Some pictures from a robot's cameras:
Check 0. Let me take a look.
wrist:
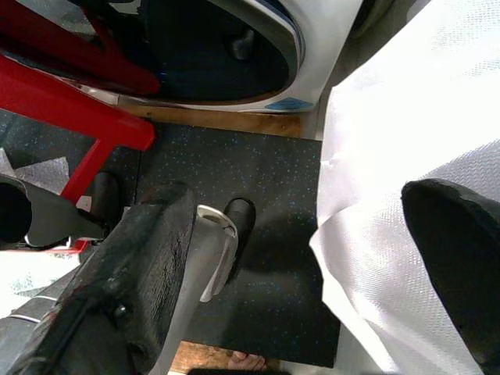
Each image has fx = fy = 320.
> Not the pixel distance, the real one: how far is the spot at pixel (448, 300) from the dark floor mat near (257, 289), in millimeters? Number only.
621
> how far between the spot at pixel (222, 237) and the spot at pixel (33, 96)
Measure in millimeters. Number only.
337
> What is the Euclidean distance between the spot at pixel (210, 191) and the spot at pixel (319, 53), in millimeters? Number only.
380
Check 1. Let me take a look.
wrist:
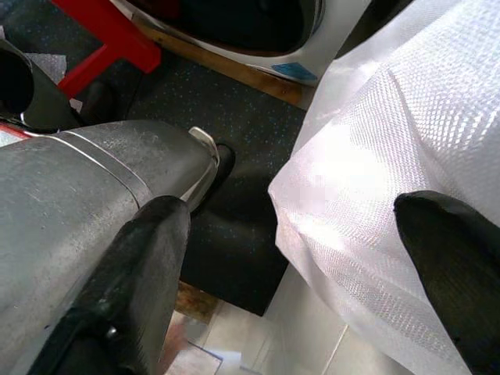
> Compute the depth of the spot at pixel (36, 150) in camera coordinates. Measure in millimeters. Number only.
150
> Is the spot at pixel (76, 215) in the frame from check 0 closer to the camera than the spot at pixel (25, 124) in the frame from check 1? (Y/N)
N
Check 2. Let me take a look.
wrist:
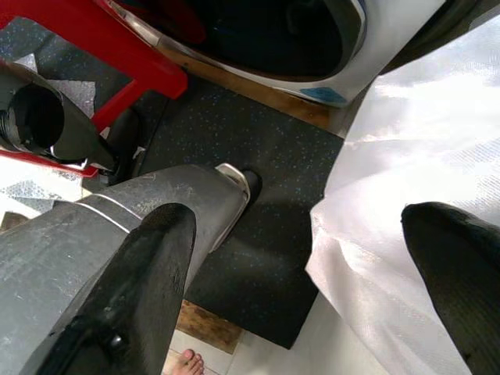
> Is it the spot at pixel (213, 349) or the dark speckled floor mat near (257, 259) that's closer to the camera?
dark speckled floor mat near (257, 259)
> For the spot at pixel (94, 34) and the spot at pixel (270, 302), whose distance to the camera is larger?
spot at pixel (270, 302)
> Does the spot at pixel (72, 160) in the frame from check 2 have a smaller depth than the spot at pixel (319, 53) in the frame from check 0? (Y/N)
N
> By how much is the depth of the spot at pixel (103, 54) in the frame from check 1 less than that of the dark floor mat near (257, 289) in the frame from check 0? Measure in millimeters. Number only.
106
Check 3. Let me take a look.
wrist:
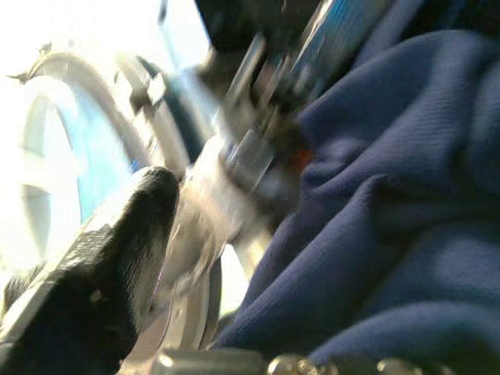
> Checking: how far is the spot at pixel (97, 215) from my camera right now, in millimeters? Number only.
69
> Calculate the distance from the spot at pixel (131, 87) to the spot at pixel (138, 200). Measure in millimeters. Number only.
246
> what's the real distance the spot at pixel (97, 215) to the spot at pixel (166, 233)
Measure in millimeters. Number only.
22
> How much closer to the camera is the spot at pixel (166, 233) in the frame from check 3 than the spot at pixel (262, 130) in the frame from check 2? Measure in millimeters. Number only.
587
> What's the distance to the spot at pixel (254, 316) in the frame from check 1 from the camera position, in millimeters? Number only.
806
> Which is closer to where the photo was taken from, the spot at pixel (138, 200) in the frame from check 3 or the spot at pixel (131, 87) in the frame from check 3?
spot at pixel (138, 200) in the frame from check 3
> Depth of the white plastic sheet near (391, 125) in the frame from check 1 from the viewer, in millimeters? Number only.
118
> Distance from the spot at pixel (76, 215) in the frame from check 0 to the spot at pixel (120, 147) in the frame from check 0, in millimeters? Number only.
218
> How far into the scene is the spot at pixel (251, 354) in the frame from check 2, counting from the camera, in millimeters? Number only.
791
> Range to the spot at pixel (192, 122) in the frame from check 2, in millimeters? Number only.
689
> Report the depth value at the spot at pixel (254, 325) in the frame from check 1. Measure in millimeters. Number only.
791
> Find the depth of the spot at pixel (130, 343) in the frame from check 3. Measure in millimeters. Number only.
67
